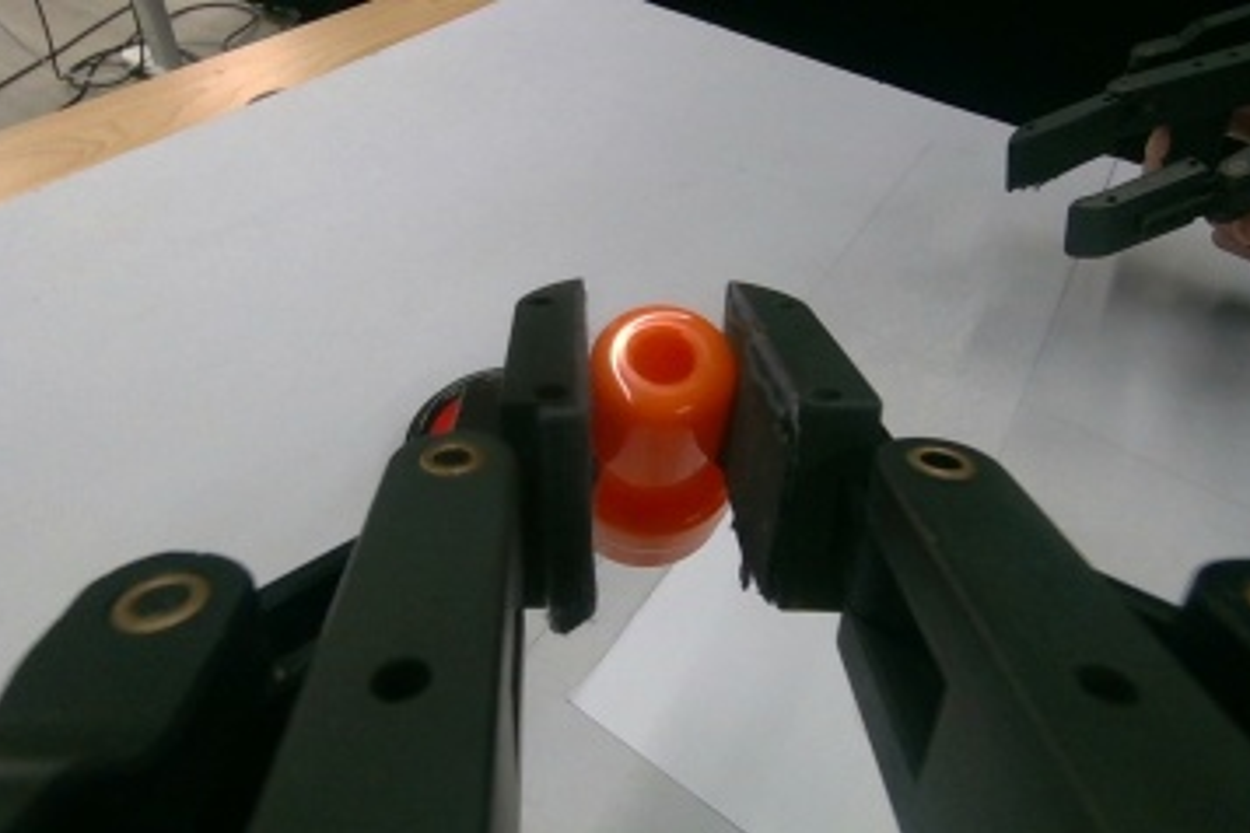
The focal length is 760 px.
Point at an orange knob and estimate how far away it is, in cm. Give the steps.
Pixel: (660, 351)
Edge pixels: (663, 306), (663, 561)
Size in the image = 561 − 306 = 255 px
True size ≈ 3.7 cm
Depth = focal length × true size ÷ size in the image = 760 × 3.7 ÷ 255 = 11.0 cm
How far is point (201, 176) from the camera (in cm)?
34.2
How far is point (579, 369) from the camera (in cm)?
8.7
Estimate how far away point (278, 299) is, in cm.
29.1
